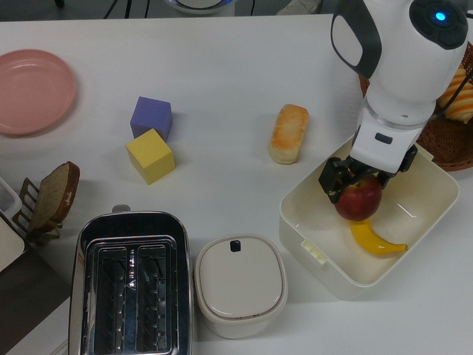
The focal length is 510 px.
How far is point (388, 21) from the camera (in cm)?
57.8
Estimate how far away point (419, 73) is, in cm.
56.3
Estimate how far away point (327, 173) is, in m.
0.763
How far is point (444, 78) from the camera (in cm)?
57.3
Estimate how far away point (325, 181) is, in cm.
78.3
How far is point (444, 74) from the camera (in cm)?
56.6
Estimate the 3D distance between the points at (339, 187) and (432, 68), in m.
0.265
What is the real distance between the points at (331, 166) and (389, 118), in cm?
13.8
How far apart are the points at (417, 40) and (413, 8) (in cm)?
3.8
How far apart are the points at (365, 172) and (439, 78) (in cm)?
21.3
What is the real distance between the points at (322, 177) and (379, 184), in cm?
12.8
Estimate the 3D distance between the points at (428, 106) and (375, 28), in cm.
11.5
